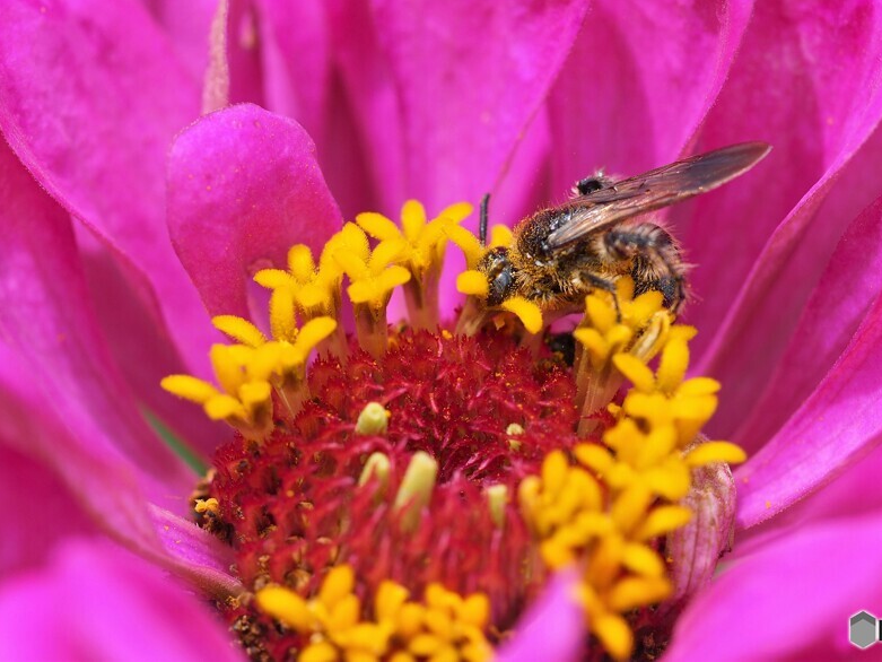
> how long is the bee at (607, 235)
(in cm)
It's about 1.2 cm long.
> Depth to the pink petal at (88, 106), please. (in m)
Looks like 0.083 m.
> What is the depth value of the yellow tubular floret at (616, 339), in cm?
7.7 cm.
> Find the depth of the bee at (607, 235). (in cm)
7.7 cm, roughly.
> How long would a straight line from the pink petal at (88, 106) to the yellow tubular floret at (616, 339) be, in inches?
~0.9 in
